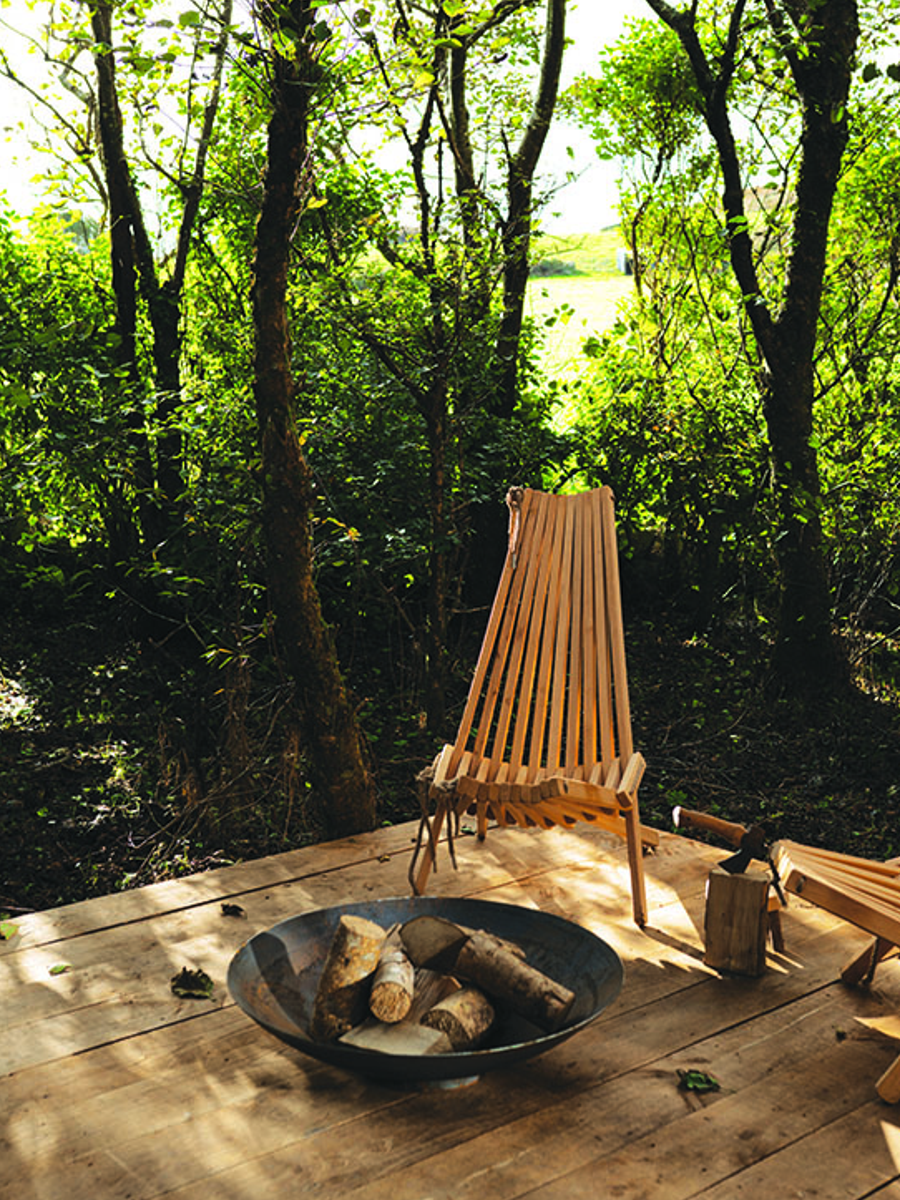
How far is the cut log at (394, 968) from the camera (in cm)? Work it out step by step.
Edges: (399, 924), (381, 1021)
Actual size ≈ 17.5 cm
Size in pixels = √((399 - 381)² + (1021 - 924)²) = 99 px
Focal length ≈ 1190 px
Distance from the camera = focal length · actual size / size in pixels = 1190 · 17.5 / 99 = 210.4 cm
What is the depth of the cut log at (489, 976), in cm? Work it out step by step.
Edges: (402, 924), (572, 1007)
Actual size ≈ 34.8 cm
Size in pixels = √((572 - 402)² + (1007 - 924)²) = 189 px
Distance from the camera = focal length · actual size / size in pixels = 1190 · 34.8 / 189 = 219.1 cm
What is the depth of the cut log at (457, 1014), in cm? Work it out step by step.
Edges: (483, 993), (447, 1037)
Actual size ≈ 10.0 cm
Size in pixels = √((483 - 447)² + (1037 - 993)²) = 57 px
Distance from the camera = focal length · actual size / size in pixels = 1190 · 10.0 / 57 = 208.8 cm
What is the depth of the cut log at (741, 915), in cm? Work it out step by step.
Edges: (746, 872), (740, 975)
Actual size ≈ 22.7 cm
Size in pixels = √((746 - 740)² + (975 - 872)²) = 103 px
Distance from the camera = focal length · actual size / size in pixels = 1190 · 22.7 / 103 = 262.3 cm
